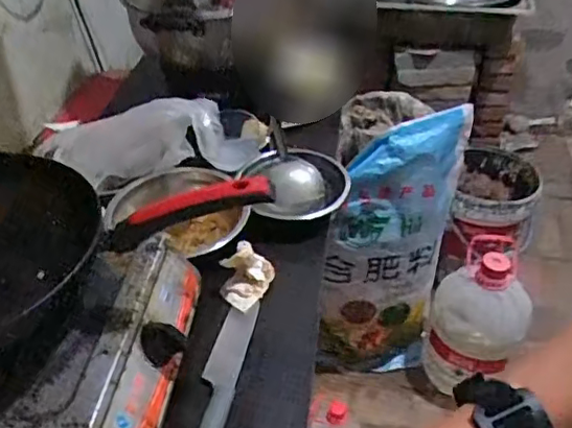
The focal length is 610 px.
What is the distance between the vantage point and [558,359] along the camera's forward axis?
346 mm

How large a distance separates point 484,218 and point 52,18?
1.16 meters

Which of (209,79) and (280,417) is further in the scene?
(209,79)

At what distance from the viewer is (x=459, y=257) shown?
1.67 m

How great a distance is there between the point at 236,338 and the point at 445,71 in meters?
1.40

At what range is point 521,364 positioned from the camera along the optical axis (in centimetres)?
35.0

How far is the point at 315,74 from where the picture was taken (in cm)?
130.4

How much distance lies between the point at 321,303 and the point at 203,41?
2.127 ft

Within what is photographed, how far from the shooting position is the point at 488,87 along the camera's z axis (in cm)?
207.2

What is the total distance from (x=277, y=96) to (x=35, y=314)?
0.84 meters

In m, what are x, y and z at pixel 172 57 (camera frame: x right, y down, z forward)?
(-0.225, -0.308, 1.192)

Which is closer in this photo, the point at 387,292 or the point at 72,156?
the point at 72,156

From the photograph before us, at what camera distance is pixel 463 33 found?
6.126 ft

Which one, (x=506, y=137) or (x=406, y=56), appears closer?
(x=406, y=56)

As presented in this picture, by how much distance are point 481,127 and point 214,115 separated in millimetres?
1499

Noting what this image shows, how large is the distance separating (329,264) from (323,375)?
1.223 feet

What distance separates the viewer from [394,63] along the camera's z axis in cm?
188.7

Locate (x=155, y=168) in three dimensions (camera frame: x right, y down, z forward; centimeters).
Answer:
(-21.3, -7.4, 98.4)

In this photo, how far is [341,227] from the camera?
1280 millimetres

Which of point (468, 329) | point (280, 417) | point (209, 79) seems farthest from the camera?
point (468, 329)

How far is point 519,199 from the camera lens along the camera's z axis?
160.6cm

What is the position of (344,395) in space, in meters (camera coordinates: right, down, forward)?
(0.151, 0.467, 1.566)

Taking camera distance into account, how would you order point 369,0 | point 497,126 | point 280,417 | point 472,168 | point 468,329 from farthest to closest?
point 497,126
point 472,168
point 369,0
point 468,329
point 280,417
